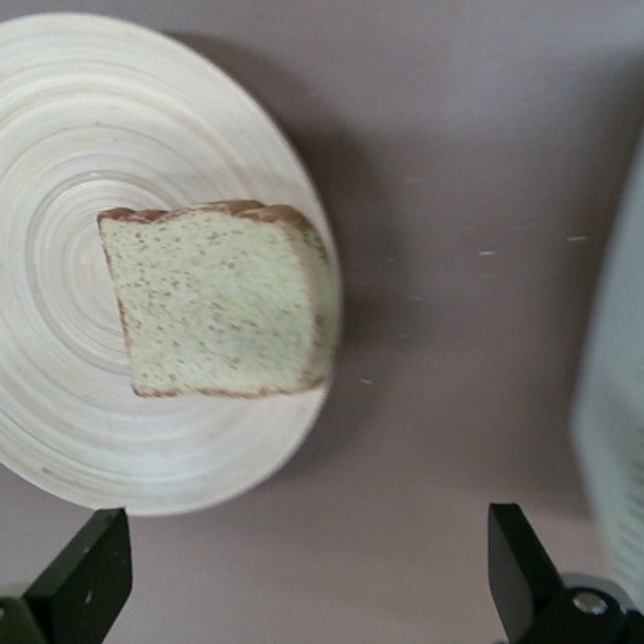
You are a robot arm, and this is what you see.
Measured along the approach axis, the fingertips are short of the round beige wooden plate located at 51,120 by 20 centimeters.
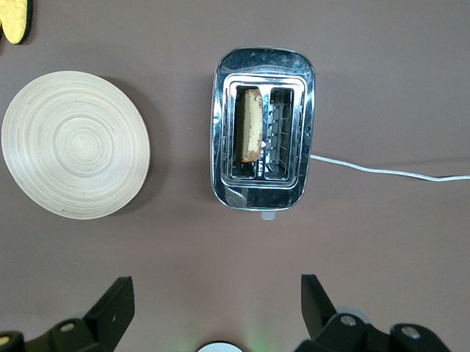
Measured along the approach axis, the fingertips are short of the toaster located at 263,95 by 28 centimeters.
